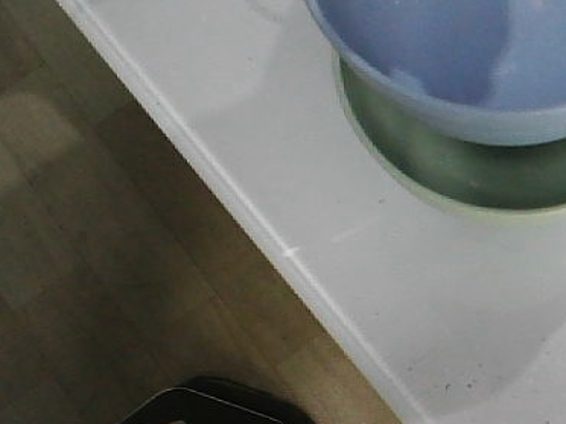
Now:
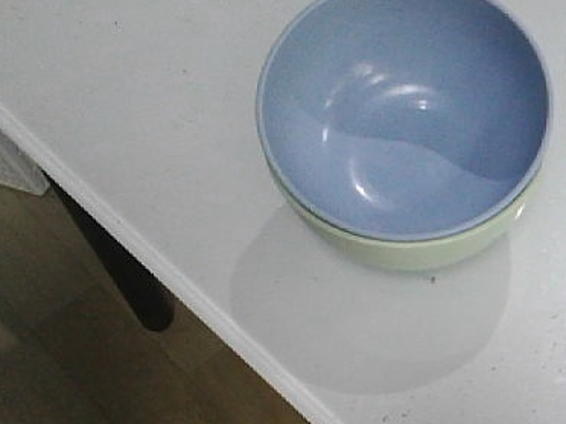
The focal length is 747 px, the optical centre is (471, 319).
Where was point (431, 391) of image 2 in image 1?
[504, 361]
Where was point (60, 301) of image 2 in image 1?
[121, 99]
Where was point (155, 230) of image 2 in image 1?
[203, 123]
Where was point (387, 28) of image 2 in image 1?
out of view
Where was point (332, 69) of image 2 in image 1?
out of view
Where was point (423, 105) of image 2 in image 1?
out of view
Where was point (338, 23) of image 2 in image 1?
out of view
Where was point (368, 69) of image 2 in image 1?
out of view
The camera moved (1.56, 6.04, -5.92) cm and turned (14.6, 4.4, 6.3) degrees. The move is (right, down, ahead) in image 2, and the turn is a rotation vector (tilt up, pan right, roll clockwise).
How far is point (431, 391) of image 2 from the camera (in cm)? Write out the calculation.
Match in image 1: (504, 361)
Lens distortion: small
Corrected for the turn = (504, 361) rotated by (-14.6, -4.4, -6.3) degrees = (462, 558)
Shift in y = 558 − 391 = 167 px
Pixels from centre = 558 − 319 = 239 px
Depth = (focal length × move down − pixels from centre × move ahead) / shift = (747 × 6.04 − 239 × (-5.92)) / 167 = (4511.88 − (-1414.88)) / 167 = 5926.76 / 167 = 35.5 cm
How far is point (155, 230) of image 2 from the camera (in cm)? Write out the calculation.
Match in image 1: (203, 123)
Lens distortion: small
Corrected for the turn = (203, 123) rotated by (-14.6, -4.4, -6.3) degrees = (135, 348)
Shift in y = 348 − 230 = 118 px
Pixels from centre = 348 − 319 = 29 px
Depth = (focal length × move down − pixels from centre × move ahead) / shift = (747 × 6.04 − 29 × (-5.92)) / 118 = (4511.88 − (-171.68)) / 118 = 4683.56 / 118 = 39.7 cm
